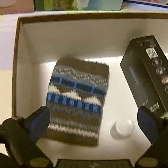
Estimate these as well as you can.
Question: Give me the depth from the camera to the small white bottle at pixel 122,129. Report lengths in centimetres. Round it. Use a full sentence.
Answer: From the viewpoint of this photo, the small white bottle at pixel 122,129 is 24 centimetres away.

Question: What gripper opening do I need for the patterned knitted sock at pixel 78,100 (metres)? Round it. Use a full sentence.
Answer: The width across the patterned knitted sock at pixel 78,100 works out to 0.09 metres.

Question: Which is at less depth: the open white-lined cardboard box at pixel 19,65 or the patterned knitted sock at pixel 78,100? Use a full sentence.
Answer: In this photo, of the open white-lined cardboard box at pixel 19,65 and the patterned knitted sock at pixel 78,100, the one closer to the camera is the open white-lined cardboard box.

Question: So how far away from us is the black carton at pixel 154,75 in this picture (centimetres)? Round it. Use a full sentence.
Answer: The black carton at pixel 154,75 appears at a camera distance of 25 centimetres.

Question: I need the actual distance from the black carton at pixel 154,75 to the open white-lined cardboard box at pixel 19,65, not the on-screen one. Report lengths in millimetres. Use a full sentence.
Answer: The actual distance between the black carton at pixel 154,75 and the open white-lined cardboard box at pixel 19,65 is close to 179 millimetres.

